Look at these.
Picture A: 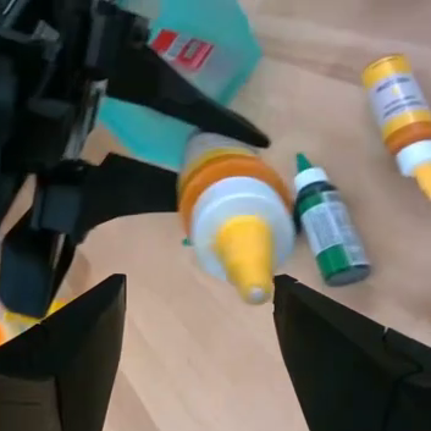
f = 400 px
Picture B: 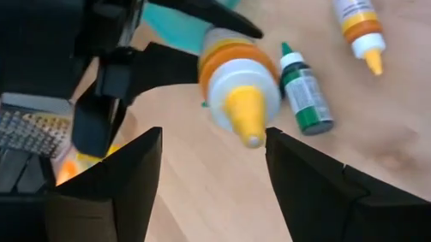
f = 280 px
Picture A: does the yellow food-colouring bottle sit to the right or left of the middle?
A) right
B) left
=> A
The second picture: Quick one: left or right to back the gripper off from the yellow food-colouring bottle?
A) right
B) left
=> B
